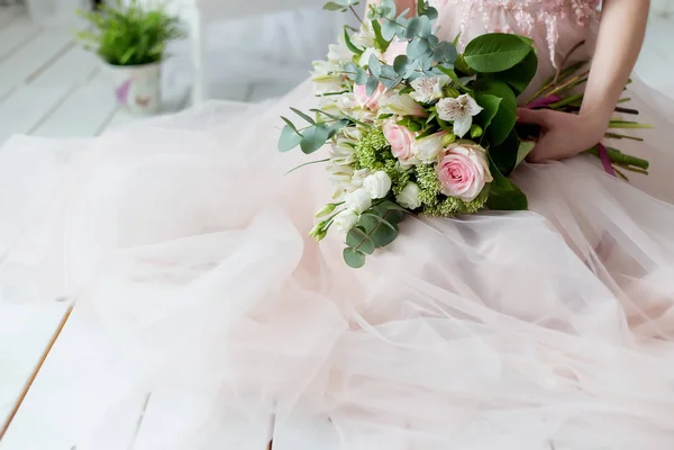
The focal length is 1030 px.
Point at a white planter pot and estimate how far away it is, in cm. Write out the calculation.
Location: (137, 87)
Edges: (106, 64), (161, 106)
Span in pixels = √((161 - 106)² + (106 - 64)²) = 69 px
True span ≈ 14.9 cm
Depth = focal length × true span / span in pixels = 1030 × 14.9 / 69 = 222.4 cm
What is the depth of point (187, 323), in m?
1.264
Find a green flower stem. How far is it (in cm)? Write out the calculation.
Location: (621, 158)
Edges: (588, 150), (648, 165)
Span in pixels = √((648 - 588)² + (165 - 150)²) = 62 px
True span ≈ 8.9 cm
Depth = focal length × true span / span in pixels = 1030 × 8.9 / 62 = 147.9 cm
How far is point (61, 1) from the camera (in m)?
3.024
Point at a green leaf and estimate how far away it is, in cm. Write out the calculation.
Location: (495, 52)
Edges: (464, 57), (530, 46)
Span in pixels = √((530 - 464)² + (57 - 46)²) = 67 px
True span ≈ 8.2 cm
Depth = focal length × true span / span in pixels = 1030 × 8.2 / 67 = 126.1 cm
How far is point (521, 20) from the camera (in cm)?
141.0
